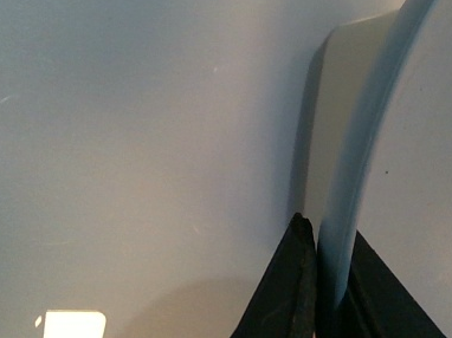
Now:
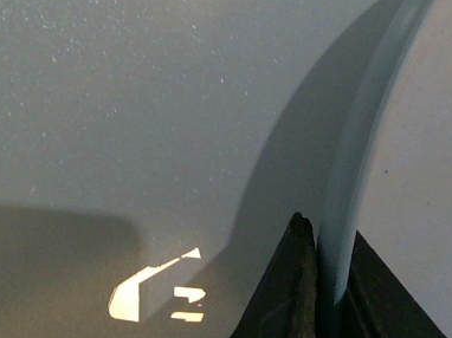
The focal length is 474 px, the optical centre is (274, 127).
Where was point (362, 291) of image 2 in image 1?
on the gripper
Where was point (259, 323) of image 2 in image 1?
on the gripper
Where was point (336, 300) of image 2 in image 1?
on the gripper
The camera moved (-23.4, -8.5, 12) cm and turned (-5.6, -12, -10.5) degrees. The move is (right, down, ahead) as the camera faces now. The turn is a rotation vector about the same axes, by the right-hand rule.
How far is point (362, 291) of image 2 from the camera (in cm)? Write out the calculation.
Match in image 1: it moves with the camera, so can't triangulate
Estimated depth ≈ 7.5 cm
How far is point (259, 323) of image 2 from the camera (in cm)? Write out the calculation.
Match in image 1: it moves with the camera, so can't triangulate
Estimated depth ≈ 6.9 cm
